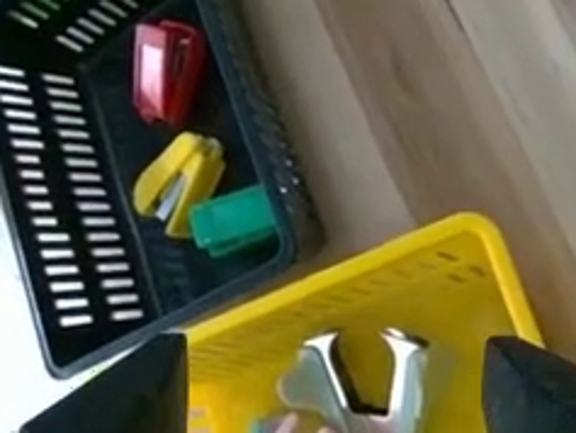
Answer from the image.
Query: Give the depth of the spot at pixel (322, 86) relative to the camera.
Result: ~0.293 m
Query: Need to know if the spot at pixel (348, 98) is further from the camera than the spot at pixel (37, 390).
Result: no
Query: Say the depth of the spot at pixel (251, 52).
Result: ~0.302 m
